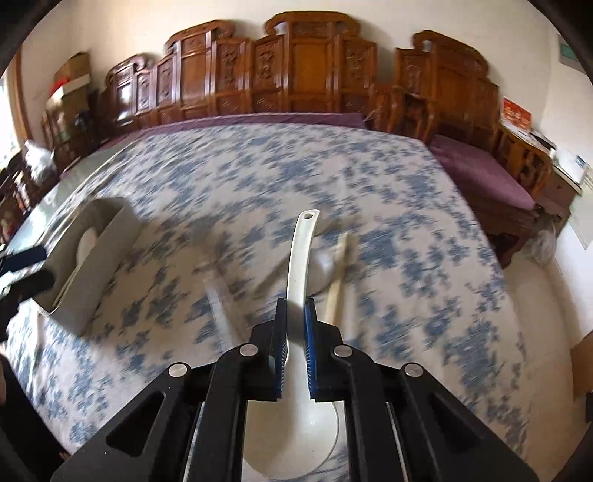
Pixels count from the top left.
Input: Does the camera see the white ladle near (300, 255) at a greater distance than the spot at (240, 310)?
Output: no
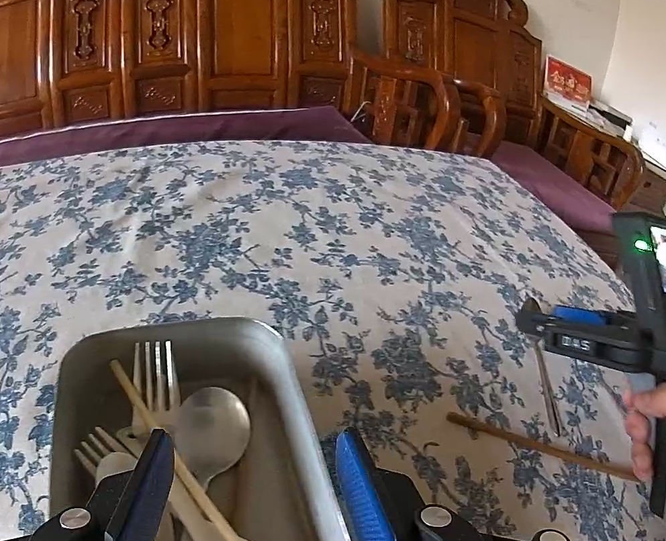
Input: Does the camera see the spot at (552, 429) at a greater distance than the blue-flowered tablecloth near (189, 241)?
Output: no
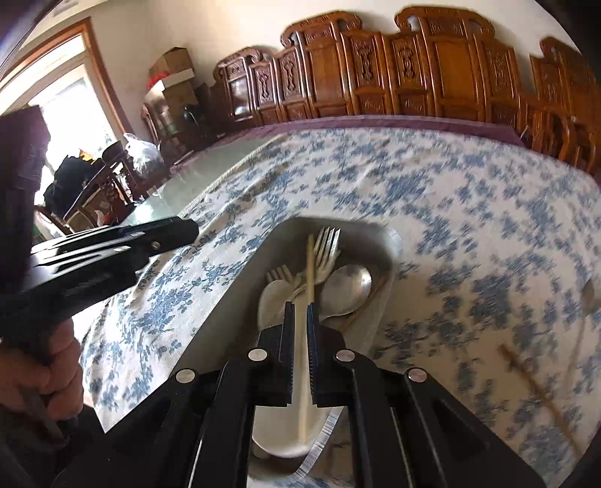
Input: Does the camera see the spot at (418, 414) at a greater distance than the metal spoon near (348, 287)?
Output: no
